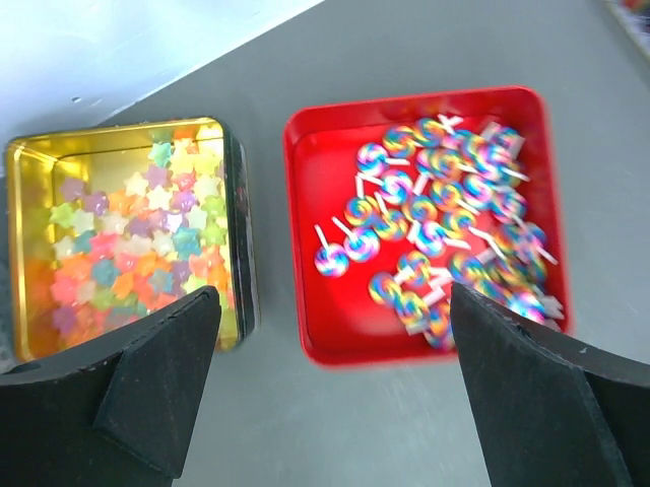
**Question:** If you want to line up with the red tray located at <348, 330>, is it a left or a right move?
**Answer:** right

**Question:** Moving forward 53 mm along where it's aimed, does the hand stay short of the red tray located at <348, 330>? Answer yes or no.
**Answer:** Yes

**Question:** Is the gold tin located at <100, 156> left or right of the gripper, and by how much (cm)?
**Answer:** left: 20.1

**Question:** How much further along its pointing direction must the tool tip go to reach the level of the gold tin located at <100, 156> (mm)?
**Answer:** 192

